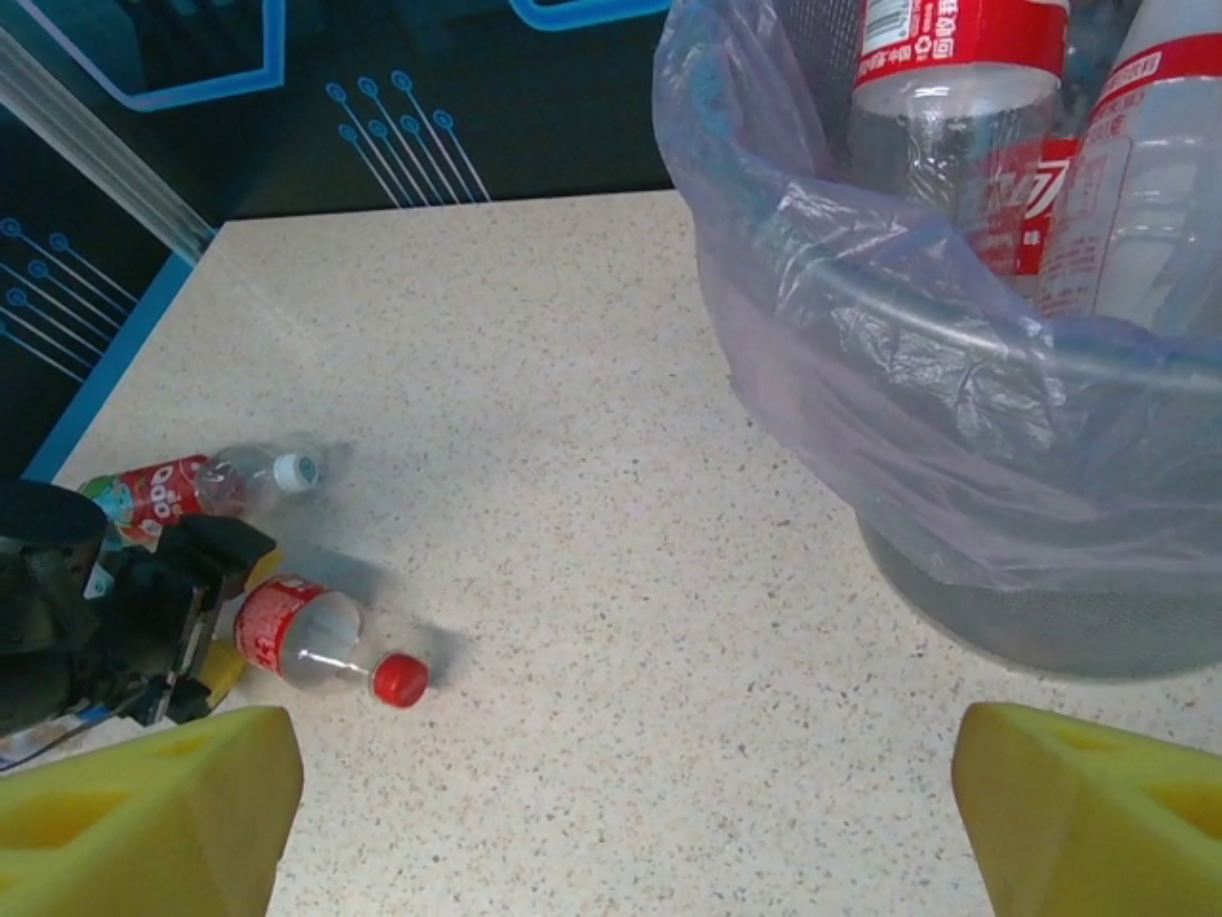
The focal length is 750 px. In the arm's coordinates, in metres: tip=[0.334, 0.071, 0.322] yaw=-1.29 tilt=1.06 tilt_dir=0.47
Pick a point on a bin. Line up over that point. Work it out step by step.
Bin: pixel (993, 440)
Spot straight below the gripper: (843, 889)
Gap right in the picture ≈ 0.061 m
Gap up in the picture ≈ 0.059 m
Picture right, in the arm's axes = (cos(yaw), sin(yaw)) = (cos(-1.29), sin(-1.29)) = (0.277, -0.961)
Picture up, in the arm's axes = (-sin(yaw), cos(yaw)) = (0.961, 0.277)
Move = gap right * picture right + gap up * picture up = 0.061 * (0.277, -0.961) + 0.059 * (0.961, 0.277) = (0.074, -0.042) m
Target = tip + move = (0.334, 0.071) + (0.074, -0.042) = (0.408, 0.029) m
Length of the move = sqrt(0.074^2 + (-0.042)^2) = 0.085 m
Lined up to begin with (within 0.02 m)? 0.085 >= 0.02, so no
